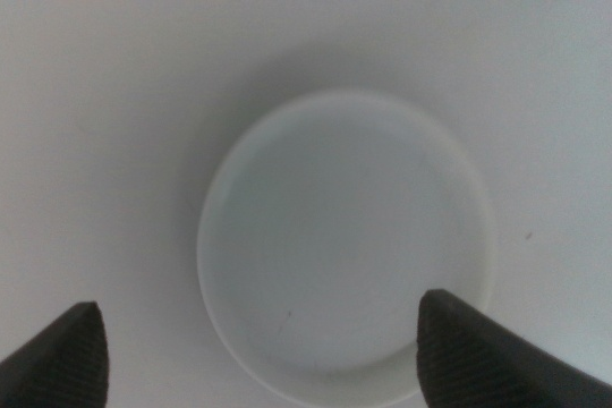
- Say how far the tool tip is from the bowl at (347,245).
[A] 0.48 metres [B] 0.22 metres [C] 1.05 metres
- B
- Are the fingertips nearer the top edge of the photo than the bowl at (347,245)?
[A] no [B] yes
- A
